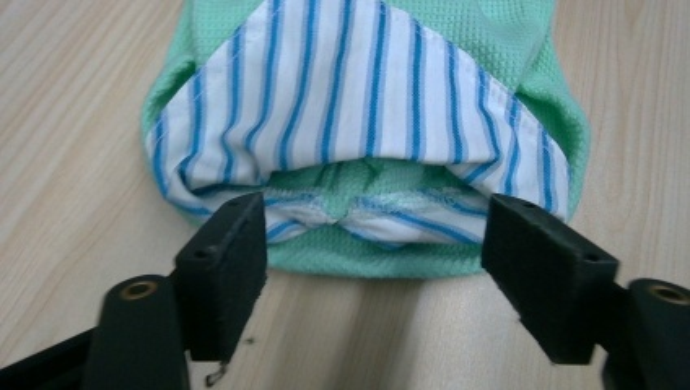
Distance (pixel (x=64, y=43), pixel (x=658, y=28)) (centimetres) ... 29.3
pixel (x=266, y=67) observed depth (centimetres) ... 12.9
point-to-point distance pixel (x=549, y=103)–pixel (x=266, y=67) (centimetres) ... 11.2
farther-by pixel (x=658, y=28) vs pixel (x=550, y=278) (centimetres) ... 11.4
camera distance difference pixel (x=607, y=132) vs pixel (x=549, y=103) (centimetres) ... 2.2
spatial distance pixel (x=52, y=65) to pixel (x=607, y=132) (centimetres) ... 25.0
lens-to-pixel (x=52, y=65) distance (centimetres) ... 15.1
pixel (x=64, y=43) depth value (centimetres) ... 15.5
